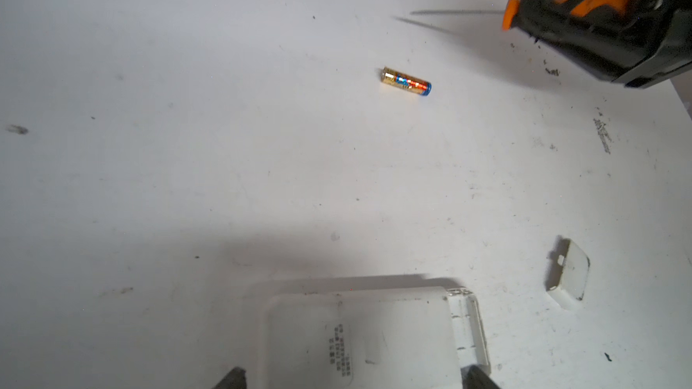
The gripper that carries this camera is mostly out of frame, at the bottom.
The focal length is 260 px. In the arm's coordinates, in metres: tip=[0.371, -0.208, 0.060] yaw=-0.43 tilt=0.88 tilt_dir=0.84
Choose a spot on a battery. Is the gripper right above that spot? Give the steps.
Battery: at (395, 79)
Going straight down, the gripper lands at: (327, 369)
Error right in the image ≈ 0.051 m
Error up in the image ≈ 0.192 m
Image right, in the arm's axes = (cos(yaw), sin(yaw)) = (cos(-0.43), sin(-0.43)) = (0.909, -0.417)
Image up, in the arm's axes = (-sin(yaw), cos(yaw)) = (0.417, 0.909)
Move = error right × image right + error up × image up = 0.051 × (0.909, -0.417) + 0.192 × (0.417, 0.909) = (0.126, 0.153) m
New position = tip + move = (0.371, -0.208) + (0.126, 0.153) = (0.497, -0.055) m
Length of the move = √(0.126² + 0.153²) = 0.198 m
Lined up (within 0.02 m)? 0.198 ≥ 0.02, so no
